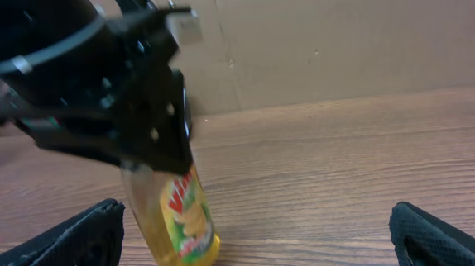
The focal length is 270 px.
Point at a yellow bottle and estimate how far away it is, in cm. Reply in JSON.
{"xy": [166, 197], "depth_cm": 19.7}
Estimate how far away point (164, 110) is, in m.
0.16
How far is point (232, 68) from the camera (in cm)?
61.6
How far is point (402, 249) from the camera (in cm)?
8.7
